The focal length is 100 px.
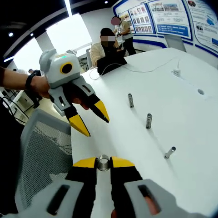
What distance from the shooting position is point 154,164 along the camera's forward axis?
19.1 cm

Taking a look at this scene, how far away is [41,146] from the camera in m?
0.24

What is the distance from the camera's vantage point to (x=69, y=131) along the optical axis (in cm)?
37.1

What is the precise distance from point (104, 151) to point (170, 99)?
30.6 centimetres

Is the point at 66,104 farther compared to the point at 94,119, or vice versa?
the point at 94,119

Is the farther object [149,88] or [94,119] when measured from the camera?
[149,88]

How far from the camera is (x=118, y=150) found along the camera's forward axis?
0.816 feet

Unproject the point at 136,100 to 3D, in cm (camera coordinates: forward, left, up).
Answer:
(36.6, -10.9, 3.5)

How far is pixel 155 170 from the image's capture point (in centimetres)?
17.9

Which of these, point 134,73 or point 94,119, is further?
point 134,73

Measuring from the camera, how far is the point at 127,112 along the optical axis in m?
0.34

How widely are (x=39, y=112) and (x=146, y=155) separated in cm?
37.4

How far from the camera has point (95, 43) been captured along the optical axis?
3.334ft

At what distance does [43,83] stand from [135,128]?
0.957 ft

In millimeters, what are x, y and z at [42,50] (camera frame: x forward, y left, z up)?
(2870, 2884, 2643)

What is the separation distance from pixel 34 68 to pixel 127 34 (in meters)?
4.02

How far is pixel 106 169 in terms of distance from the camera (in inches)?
3.72
